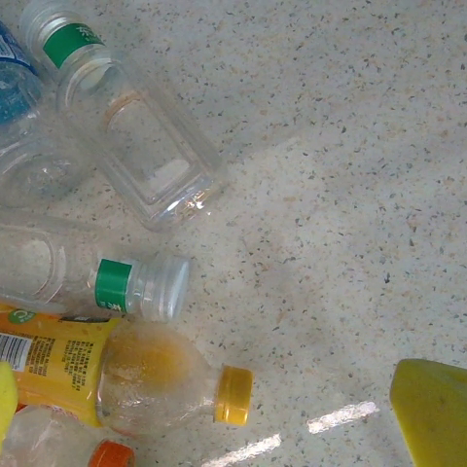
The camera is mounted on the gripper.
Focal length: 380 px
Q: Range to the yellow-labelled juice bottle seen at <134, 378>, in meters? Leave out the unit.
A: 0.201
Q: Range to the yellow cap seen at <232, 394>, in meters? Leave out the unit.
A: 0.206
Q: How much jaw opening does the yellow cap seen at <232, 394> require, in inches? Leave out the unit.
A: 0.7
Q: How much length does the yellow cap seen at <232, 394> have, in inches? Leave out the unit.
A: 1.1
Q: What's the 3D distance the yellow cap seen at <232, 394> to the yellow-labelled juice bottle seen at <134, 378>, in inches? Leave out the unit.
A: 2.1
